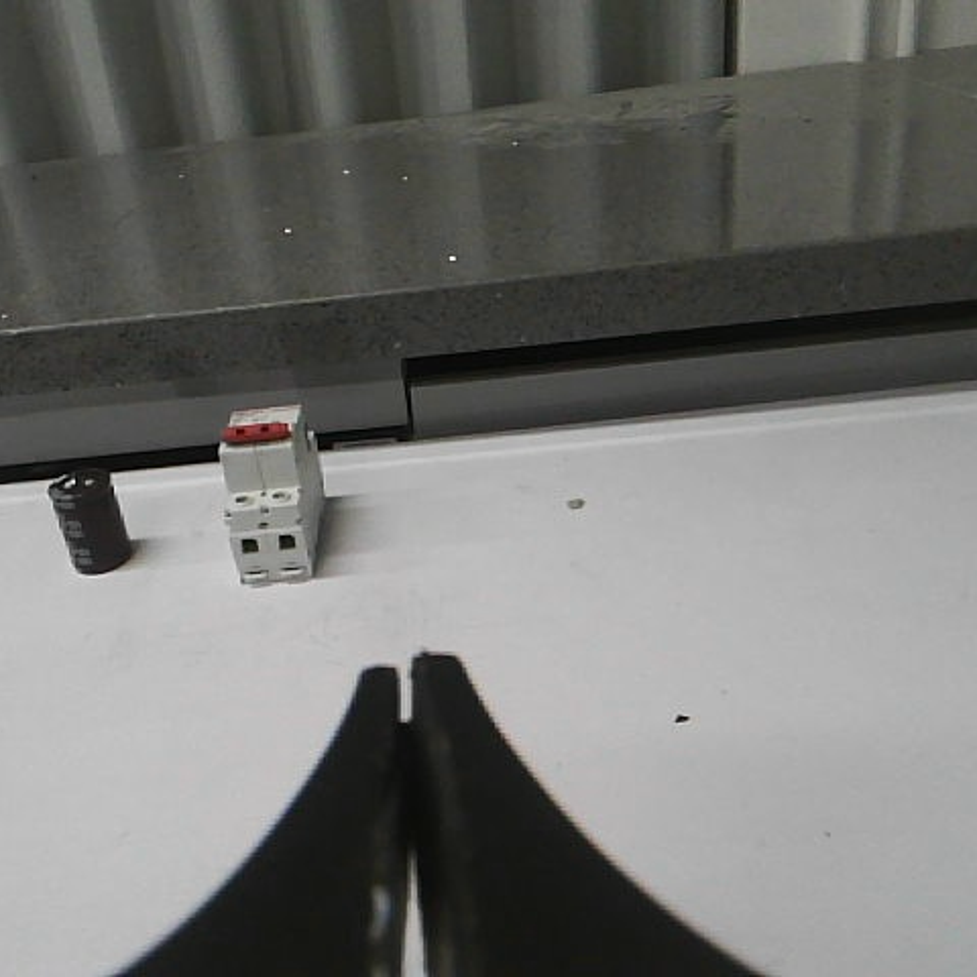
In a photo editor, should I drag the dark cylinder at pixel column 84, row 497 left or right to bring it horizontally closer to the white breaker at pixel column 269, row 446?

right

If you stood behind the camera looking the way it points, which hand would be on the side of the dark cylinder at pixel column 84, row 497: right or left?

left

If this photo were rotated 90 degrees counterclockwise, would the white breaker end up nearer the bottom or top?

bottom

